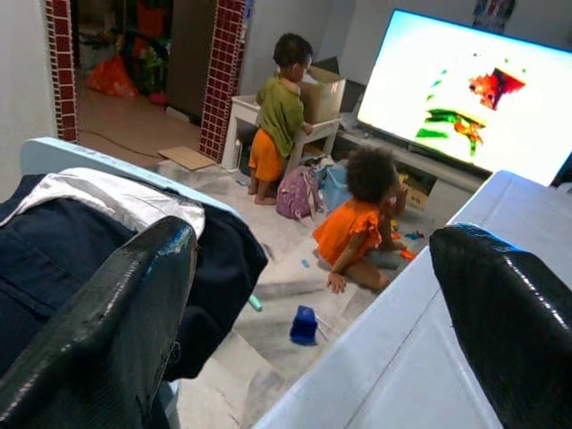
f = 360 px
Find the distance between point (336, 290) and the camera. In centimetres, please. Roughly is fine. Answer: 132 cm
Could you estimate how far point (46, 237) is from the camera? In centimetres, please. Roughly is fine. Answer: 35 cm
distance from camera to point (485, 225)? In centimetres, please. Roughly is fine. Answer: 41 cm
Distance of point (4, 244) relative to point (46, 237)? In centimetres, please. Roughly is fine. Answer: 4 cm
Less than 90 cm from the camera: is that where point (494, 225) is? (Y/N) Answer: Y
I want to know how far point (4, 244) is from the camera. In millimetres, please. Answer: 320 mm
